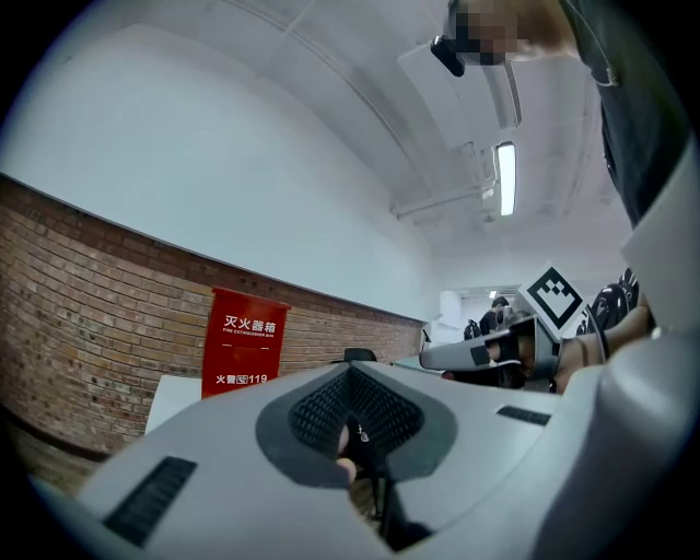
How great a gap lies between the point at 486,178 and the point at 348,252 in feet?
5.770

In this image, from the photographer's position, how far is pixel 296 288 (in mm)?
1213

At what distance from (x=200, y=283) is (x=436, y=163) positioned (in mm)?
2799

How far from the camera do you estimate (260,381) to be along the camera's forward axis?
61.9 cm

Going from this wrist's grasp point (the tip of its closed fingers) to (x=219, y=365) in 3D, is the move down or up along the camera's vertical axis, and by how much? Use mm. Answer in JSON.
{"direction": "down", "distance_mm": 288}

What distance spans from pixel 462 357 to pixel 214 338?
75.6cm

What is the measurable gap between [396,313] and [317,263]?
133.8 centimetres

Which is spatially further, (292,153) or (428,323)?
(428,323)

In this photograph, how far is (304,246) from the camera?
3.708 ft

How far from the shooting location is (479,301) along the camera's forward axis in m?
4.265

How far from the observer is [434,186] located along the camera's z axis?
2171mm

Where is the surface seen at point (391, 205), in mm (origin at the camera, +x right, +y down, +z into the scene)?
(584, -1076, 2211)

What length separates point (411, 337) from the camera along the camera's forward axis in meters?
2.769

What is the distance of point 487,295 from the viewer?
4.141 meters

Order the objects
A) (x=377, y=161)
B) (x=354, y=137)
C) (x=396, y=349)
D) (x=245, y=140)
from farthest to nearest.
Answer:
(x=396, y=349) → (x=377, y=161) → (x=354, y=137) → (x=245, y=140)

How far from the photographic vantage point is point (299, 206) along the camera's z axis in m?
1.109

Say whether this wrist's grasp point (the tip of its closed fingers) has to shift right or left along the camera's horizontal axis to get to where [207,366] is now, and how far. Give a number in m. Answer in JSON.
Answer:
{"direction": "left", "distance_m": 0.560}

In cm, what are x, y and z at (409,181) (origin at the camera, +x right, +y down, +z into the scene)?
(82.5, -138.0, 202.3)

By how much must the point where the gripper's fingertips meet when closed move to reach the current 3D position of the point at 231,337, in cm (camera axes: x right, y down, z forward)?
(-48.8, 17.9, 45.3)

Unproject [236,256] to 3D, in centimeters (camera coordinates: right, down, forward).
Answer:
(-61.9, -12.8, 79.3)

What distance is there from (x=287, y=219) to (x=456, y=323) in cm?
535.3

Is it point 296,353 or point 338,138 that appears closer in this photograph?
point 296,353

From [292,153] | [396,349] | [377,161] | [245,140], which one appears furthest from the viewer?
[396,349]

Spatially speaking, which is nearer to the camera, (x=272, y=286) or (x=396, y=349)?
(x=272, y=286)

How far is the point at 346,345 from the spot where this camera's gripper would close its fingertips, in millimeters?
1560

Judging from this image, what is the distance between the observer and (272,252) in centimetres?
95.5

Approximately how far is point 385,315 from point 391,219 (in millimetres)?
1309
